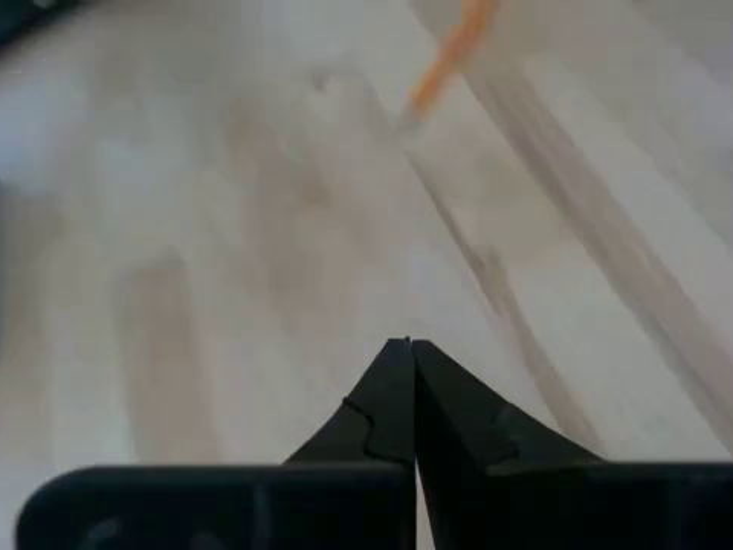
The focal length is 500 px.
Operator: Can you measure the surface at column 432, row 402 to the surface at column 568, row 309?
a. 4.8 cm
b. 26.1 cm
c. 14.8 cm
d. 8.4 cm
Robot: c
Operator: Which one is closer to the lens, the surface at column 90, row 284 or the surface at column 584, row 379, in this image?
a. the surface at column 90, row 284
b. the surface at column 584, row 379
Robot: b
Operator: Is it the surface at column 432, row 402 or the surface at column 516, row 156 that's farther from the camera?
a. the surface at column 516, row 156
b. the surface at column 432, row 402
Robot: a
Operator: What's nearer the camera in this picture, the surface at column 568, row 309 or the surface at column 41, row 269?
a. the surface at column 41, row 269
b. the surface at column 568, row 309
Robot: b
